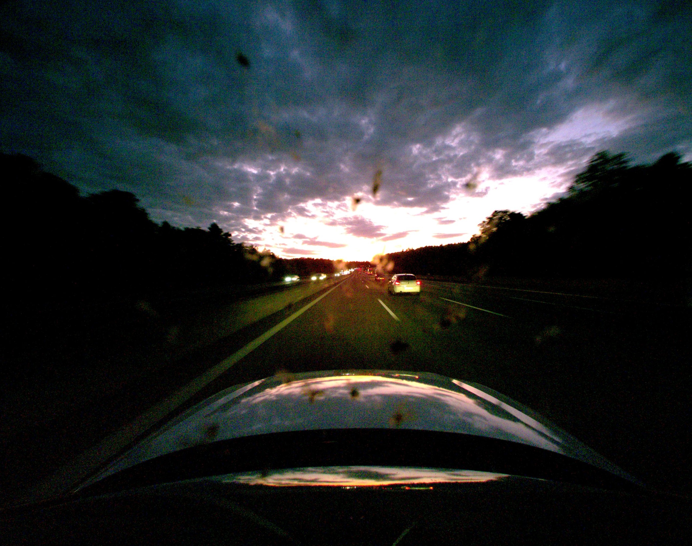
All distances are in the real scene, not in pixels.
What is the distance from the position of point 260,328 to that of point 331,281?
28.2 m

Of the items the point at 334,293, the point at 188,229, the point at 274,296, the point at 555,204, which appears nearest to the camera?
the point at 274,296

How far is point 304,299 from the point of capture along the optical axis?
14.9 m

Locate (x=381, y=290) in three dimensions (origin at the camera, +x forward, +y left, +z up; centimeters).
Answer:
(2101, -250, -155)

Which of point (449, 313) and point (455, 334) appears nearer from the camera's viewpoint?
point (455, 334)

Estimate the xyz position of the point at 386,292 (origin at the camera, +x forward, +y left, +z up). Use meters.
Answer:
(18.85, -2.63, -1.51)

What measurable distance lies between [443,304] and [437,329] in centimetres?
506

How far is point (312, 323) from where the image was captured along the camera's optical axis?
7.69 m

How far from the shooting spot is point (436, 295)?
624 inches

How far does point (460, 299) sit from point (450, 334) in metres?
7.75

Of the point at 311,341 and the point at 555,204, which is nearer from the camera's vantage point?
the point at 311,341

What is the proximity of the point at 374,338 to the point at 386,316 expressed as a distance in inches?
121

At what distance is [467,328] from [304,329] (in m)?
4.22

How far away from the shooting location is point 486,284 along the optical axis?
25.4 m

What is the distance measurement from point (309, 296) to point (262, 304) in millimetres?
7541

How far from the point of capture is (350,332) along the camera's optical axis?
21.2 feet

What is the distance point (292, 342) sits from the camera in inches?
223

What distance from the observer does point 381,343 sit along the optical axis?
548 cm

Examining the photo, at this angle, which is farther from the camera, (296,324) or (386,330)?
(296,324)

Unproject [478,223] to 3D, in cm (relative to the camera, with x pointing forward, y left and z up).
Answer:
(6438, -3159, 1185)

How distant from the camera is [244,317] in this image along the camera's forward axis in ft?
25.4

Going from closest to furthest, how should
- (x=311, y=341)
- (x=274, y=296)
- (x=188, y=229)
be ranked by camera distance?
(x=311, y=341)
(x=274, y=296)
(x=188, y=229)

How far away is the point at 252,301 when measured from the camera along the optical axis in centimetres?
866
